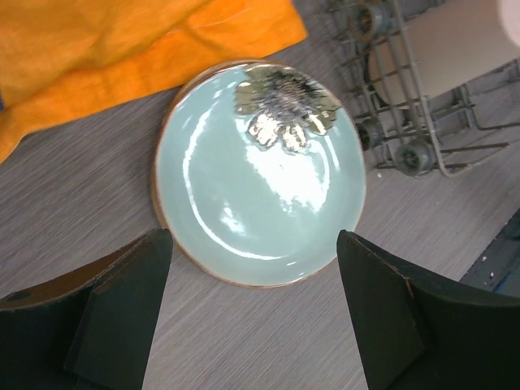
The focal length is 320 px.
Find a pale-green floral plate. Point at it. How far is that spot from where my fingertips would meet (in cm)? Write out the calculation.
Where the fingertips would meet: at (253, 235), depth ≈ 14.9 cm
Pale-green floral plate: at (260, 175), depth ≈ 29.1 cm
Ahead = object depth - fingertip depth = 29.1 - 14.9 = 14.2 cm
Right of the fingertips ≈ 0.3 cm
Down from the fingertips ≈ -3.8 cm
Distance = √(ahead² + right² + down²) = √(14.2² + 0.3² + (-3.8)²) = 14.7 cm
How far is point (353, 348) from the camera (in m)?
0.362
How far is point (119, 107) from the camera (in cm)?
26.8
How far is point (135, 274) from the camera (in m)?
0.104
